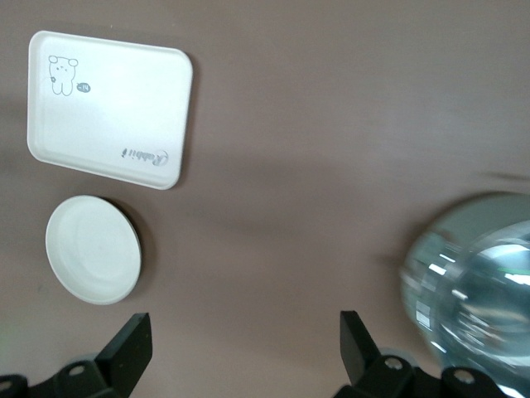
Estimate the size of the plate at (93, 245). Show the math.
True span ≈ 20.5 cm
Edges: (93, 196), (93, 303)
Span in the image = 303 - 196 = 107 px
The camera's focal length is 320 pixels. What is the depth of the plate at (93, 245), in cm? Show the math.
Depth = focal length × true span / span in the image = 320 × 20.5 / 107 = 61.3 cm
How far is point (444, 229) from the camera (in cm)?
41.8
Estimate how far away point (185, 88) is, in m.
0.51
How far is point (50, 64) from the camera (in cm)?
55.7
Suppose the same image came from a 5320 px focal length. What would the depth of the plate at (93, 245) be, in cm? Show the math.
Depth = focal length × true span / span in the image = 5320 × 20.5 / 107 = 1019.3 cm
